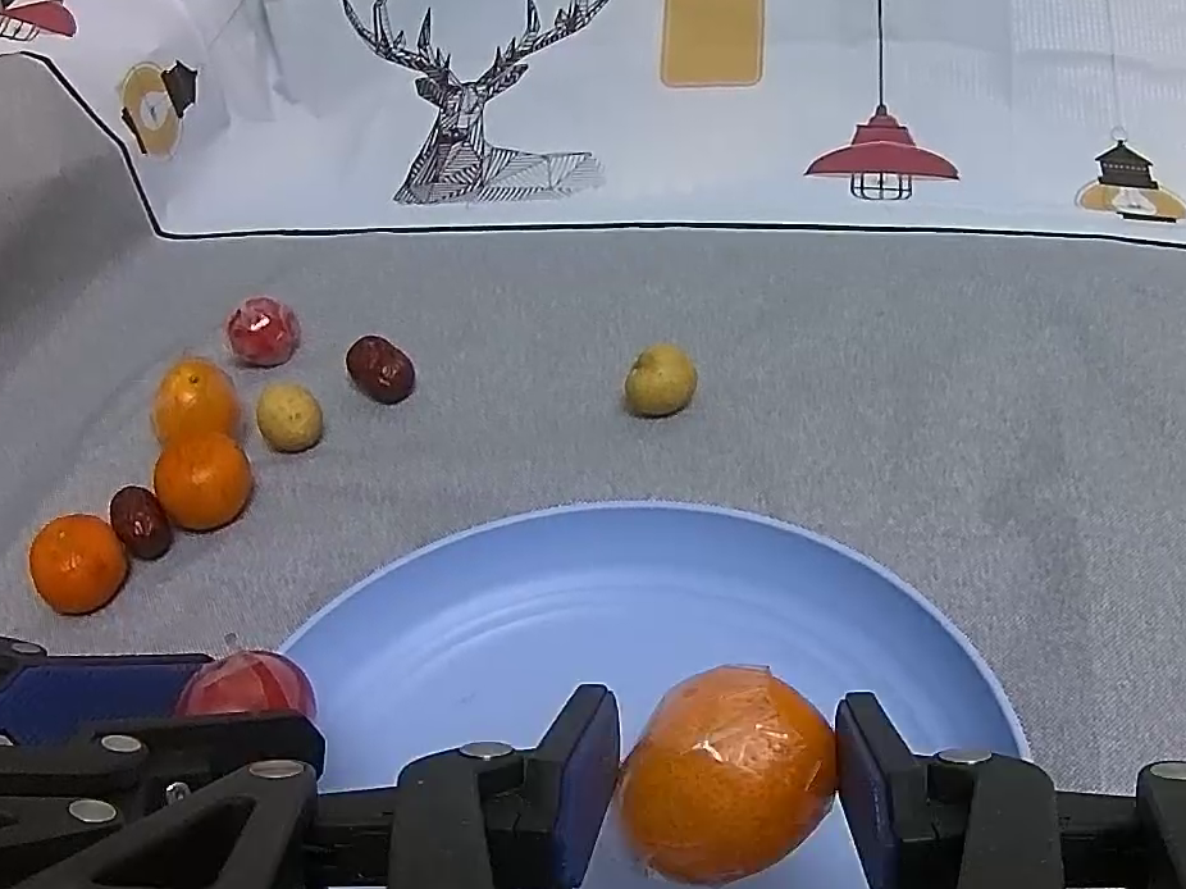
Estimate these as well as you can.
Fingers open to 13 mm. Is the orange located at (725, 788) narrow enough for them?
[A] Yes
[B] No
B
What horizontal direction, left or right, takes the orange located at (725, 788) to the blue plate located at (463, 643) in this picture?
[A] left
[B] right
A
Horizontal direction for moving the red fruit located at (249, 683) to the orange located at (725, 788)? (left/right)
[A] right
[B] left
A
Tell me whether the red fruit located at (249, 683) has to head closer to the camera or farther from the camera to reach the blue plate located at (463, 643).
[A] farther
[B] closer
A
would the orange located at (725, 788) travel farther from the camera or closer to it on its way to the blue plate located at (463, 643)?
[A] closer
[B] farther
B
